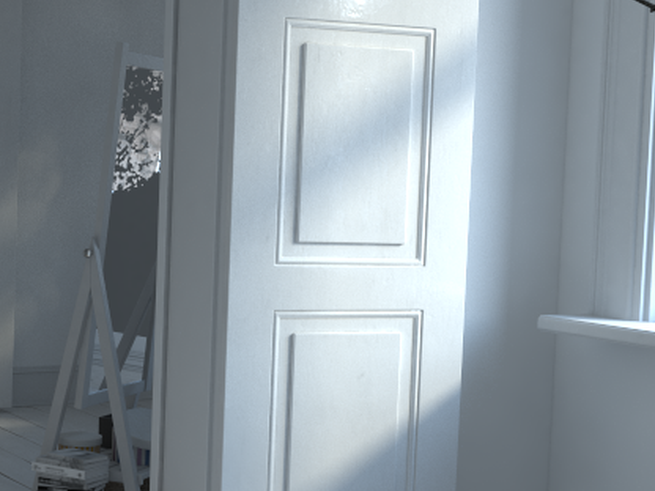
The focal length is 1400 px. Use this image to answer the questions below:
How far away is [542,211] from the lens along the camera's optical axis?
13.3ft

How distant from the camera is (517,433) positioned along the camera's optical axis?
4059mm

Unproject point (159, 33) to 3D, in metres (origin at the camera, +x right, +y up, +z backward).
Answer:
(-0.81, 1.02, -6.71)

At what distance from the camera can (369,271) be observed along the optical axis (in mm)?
3566

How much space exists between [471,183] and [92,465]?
1.39m

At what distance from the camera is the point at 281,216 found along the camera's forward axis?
3450 mm

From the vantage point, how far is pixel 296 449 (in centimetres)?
351

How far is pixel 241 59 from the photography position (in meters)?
3.38

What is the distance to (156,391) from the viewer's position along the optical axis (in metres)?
3.70

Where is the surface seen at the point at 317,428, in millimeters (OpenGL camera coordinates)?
(-27, -462, -3527)

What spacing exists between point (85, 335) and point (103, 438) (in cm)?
49

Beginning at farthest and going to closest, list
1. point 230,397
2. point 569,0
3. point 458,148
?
point 569,0, point 458,148, point 230,397

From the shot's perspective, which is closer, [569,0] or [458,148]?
[458,148]

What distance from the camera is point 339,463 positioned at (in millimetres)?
3561

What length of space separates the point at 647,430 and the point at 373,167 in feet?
3.44

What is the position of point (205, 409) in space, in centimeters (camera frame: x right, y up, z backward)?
(-31, -41, -349)

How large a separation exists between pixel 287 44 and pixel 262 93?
14 cm

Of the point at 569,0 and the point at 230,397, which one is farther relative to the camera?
the point at 569,0

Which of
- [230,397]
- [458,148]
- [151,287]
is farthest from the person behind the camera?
[151,287]

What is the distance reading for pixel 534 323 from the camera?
4.07 meters

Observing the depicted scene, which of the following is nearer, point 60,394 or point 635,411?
point 635,411

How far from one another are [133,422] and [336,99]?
4.72 ft

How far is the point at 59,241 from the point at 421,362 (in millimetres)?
3200
